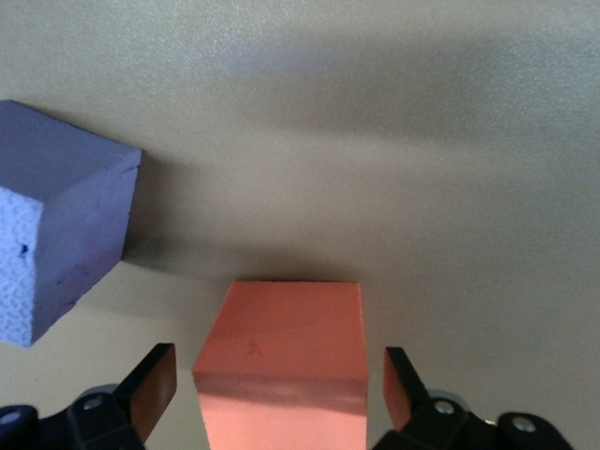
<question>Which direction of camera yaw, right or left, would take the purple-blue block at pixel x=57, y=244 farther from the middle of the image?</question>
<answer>right</answer>
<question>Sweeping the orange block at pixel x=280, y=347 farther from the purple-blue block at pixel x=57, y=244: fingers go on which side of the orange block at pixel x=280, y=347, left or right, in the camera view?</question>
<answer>left</answer>
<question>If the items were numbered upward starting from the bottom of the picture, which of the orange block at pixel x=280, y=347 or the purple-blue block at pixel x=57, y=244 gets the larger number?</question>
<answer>the purple-blue block</answer>
